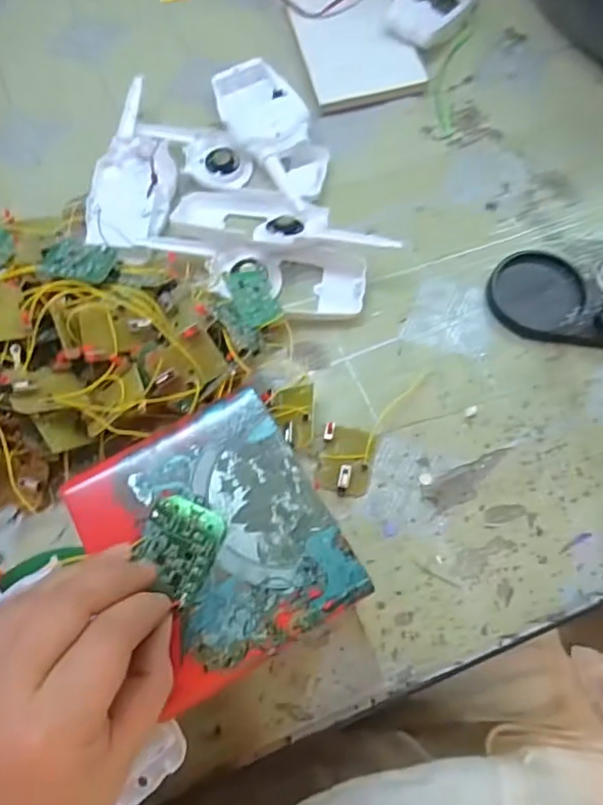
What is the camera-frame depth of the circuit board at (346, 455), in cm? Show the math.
Edge pixels: (352, 427), (337, 494)
Actual size across the line of sight ~ 4.4 cm
Apparent size = sqrt((352 - 337)**2 + (494 - 427)**2) = 69 px
Focal length ~ 560 px
Depth = focal length * actual size / apparent size = 560 * 4.4 / 69 = 35.7 cm
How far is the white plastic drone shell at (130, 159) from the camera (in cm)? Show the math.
Edge pixels: (142, 76), (89, 243)
Actual size across the line of sight ~ 13.8 cm
Apparent size = sqrt((142 - 89)**2 + (243 - 76)**2) = 175 px
Depth = focal length * actual size / apparent size = 560 * 13.8 / 175 = 44.2 cm
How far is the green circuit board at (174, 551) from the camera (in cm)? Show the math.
Edge pixels: (197, 500), (157, 590)
Actual size across the line of sight ~ 4.4 cm
Apparent size = sqrt((197 - 157)**2 + (590 - 500)**2) = 98 px
Depth = focal length * actual size / apparent size = 560 * 4.4 / 98 = 25.1 cm
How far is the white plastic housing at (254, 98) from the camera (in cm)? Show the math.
Edge pixels: (239, 63), (282, 151)
Actual size across the line of sight ~ 8.0 cm
Apparent size = sqrt((282 - 239)**2 + (151 - 63)**2) = 98 px
Depth = focal length * actual size / apparent size = 560 * 8.0 / 98 = 45.7 cm
